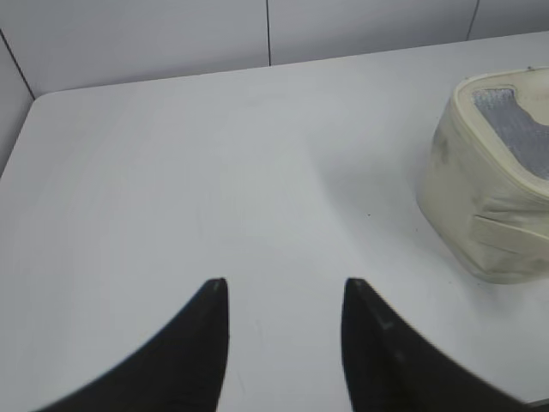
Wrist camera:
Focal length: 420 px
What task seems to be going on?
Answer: No clear task can be seen; the gripper is over the table and isn't holding anything.
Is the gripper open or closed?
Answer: It is open.
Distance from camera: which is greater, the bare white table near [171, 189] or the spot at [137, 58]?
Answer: The spot at [137, 58]
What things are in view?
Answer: A white tabletop, a beige rounded object with a dark grey patch, pale grey panels behind, and two dark gripper fingers.
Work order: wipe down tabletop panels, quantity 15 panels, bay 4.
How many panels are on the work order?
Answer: The work order lists 15 panels.
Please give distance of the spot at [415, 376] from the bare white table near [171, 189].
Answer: Roughly 18.7 in
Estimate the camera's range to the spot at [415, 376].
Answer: Roughly 2.8 in
